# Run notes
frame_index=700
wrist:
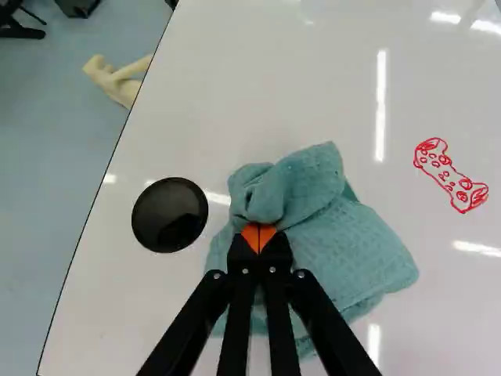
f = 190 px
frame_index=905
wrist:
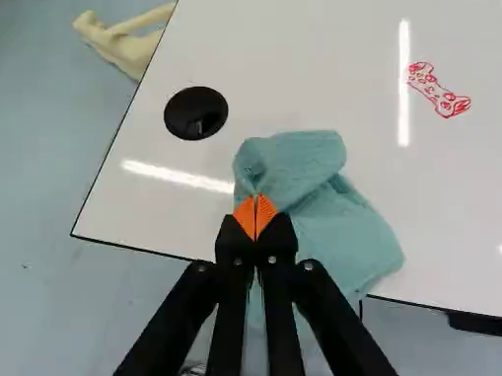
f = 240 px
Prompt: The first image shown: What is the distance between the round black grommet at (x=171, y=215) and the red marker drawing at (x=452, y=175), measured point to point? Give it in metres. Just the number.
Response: 0.348

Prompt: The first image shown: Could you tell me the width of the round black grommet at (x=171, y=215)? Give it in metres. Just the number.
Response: 0.090

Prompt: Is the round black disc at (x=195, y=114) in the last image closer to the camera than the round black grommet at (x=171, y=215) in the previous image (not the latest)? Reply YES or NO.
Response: NO

